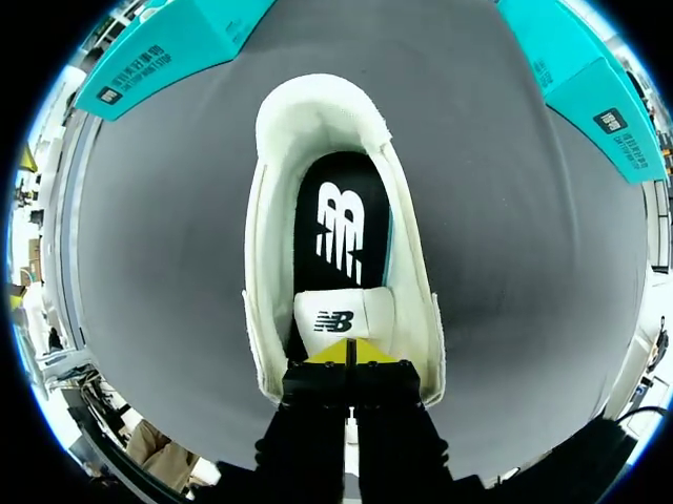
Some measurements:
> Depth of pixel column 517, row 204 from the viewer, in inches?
~6.5 inches
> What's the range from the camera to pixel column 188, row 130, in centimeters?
~16.6 centimeters
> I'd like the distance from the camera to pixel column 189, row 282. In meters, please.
~0.180 meters
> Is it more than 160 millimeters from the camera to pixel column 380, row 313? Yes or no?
no
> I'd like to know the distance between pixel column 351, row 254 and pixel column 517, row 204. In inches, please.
~6.8 inches
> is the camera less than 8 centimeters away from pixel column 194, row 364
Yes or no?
no
